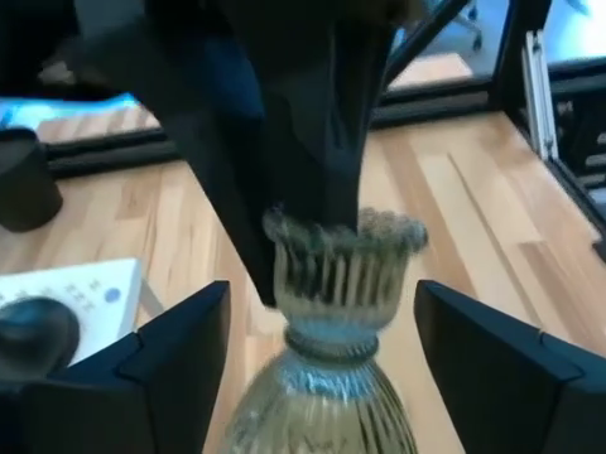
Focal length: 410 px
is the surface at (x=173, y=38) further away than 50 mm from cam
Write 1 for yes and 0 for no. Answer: 1
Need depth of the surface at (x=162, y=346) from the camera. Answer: 68 mm.
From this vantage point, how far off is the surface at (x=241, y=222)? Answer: 104 mm.
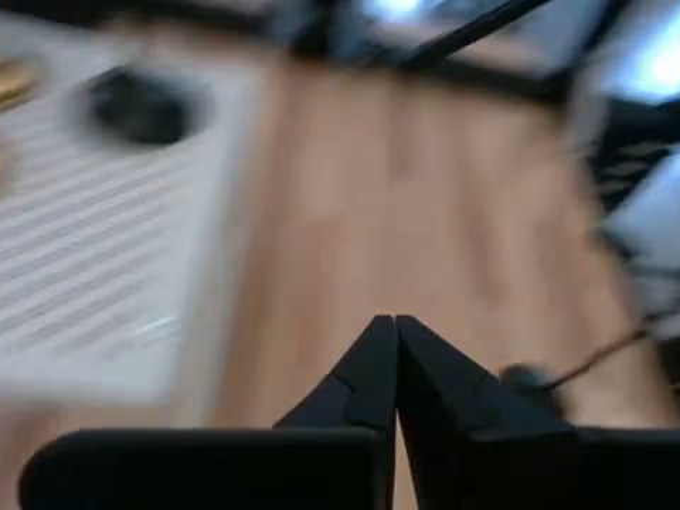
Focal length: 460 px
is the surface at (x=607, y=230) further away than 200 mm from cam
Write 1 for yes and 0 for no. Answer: 1
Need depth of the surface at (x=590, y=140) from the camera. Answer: 633 mm.
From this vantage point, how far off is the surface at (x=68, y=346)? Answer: 182 mm.
